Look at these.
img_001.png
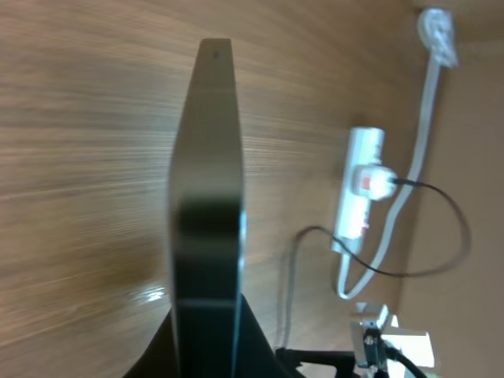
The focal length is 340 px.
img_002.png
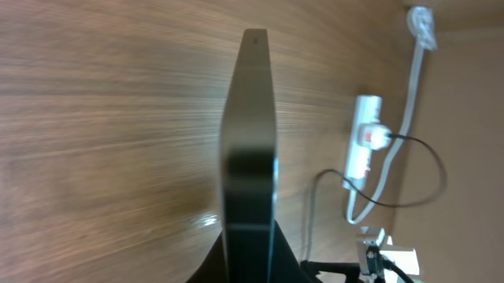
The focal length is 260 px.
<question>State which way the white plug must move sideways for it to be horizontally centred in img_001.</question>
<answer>Left.</answer>
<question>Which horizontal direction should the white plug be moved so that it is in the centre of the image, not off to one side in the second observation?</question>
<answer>Left.</answer>
